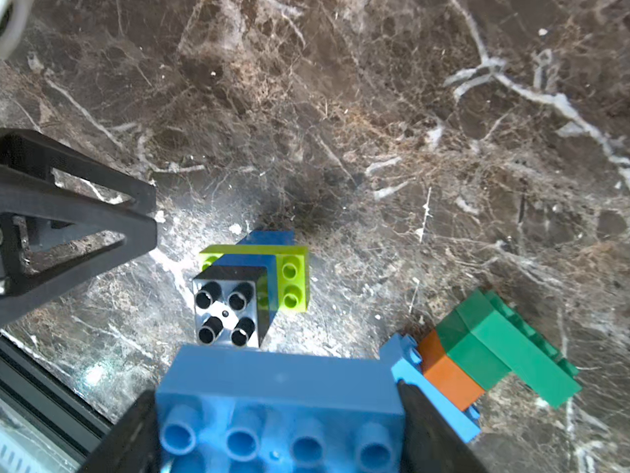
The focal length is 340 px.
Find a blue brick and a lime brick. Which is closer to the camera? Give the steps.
Blue brick: pixel (279, 429), depth ≈ 8.4 cm
Lime brick: pixel (292, 254), depth ≈ 18.6 cm
Compare the depths: 8.4 < 18.6
Closer: blue brick
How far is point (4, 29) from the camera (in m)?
0.14
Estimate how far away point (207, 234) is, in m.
0.26
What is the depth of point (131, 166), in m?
0.26
